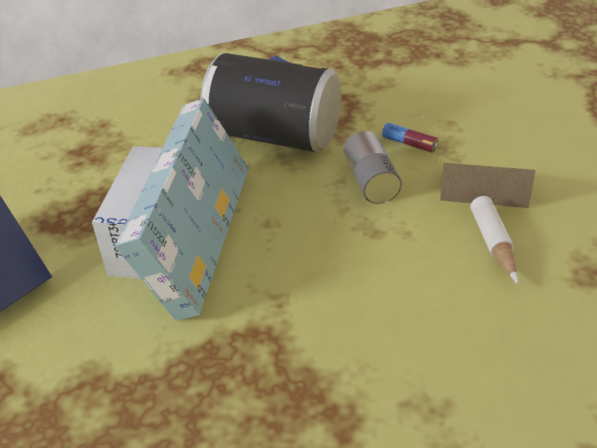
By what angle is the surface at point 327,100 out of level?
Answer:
90°
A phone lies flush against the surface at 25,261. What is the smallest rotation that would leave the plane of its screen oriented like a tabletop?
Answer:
56°
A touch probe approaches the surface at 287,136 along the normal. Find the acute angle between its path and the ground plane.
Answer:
14°
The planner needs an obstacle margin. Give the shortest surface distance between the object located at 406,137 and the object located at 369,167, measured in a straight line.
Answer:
2.7 centimeters
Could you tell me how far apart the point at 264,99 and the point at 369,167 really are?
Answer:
11.2 centimeters
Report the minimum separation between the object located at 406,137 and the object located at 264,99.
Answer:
4.2 centimeters
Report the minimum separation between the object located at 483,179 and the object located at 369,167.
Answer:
3.2 centimeters
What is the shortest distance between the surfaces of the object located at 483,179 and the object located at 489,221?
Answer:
0.8 centimeters
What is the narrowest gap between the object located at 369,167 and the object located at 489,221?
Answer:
5.8 centimeters
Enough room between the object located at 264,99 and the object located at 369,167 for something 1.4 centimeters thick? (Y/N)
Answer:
Y
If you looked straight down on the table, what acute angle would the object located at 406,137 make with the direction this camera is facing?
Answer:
55°
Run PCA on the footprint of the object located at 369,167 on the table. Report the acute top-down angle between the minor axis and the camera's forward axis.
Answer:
77°
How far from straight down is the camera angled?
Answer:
49°
